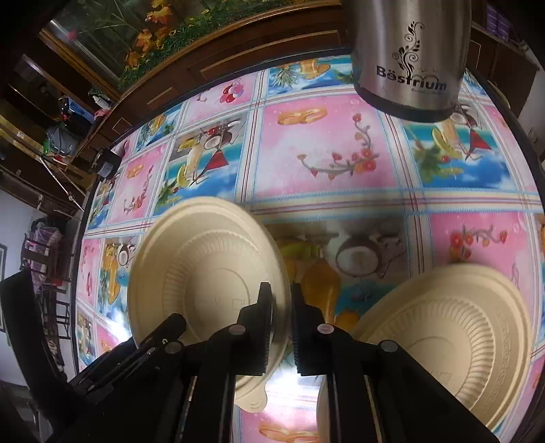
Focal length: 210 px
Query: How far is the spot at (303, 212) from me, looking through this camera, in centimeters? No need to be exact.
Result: ~17 cm
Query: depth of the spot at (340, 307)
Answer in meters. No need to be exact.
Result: ~0.14 m
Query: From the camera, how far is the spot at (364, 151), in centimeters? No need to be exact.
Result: ~16 cm
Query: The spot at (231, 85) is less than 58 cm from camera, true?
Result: Yes
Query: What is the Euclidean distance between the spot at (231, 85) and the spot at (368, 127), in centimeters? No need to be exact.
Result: ~23 cm
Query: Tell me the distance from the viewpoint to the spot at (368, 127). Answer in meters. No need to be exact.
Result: ~0.17 m
